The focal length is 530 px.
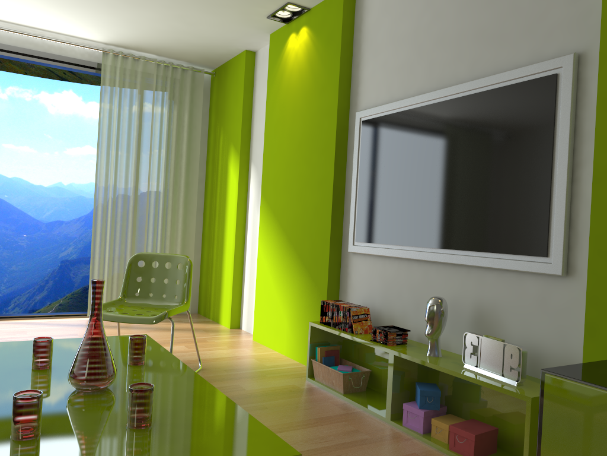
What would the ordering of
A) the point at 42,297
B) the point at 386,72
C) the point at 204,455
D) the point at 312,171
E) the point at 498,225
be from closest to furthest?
the point at 204,455 → the point at 498,225 → the point at 386,72 → the point at 312,171 → the point at 42,297

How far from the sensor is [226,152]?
5.24 metres

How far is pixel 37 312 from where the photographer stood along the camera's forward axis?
1046 cm

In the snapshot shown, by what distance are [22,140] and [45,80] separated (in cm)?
128

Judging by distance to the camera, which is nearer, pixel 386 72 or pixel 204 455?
pixel 204 455

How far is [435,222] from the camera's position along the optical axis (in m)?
2.84

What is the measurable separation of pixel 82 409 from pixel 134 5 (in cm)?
337

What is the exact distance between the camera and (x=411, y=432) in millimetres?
2565

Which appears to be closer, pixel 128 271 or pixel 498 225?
pixel 498 225

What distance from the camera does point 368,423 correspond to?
8.84 ft

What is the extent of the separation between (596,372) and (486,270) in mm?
970

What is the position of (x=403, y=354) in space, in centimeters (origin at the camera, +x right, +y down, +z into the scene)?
(50, 63, 263)

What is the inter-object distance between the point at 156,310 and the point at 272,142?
1.76m

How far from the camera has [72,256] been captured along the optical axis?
421 inches

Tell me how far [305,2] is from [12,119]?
8.49 meters

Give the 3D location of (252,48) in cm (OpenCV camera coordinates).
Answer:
(-48, -168, 491)

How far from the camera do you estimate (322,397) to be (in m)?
3.07

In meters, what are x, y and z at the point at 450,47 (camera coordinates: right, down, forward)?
(0.80, -0.98, 2.85)

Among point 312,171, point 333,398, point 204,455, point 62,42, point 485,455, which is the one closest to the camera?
point 204,455

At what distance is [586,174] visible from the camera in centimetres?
217

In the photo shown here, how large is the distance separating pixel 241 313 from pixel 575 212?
3397 mm

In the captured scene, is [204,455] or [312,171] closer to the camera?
[204,455]

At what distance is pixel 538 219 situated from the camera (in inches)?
91.0
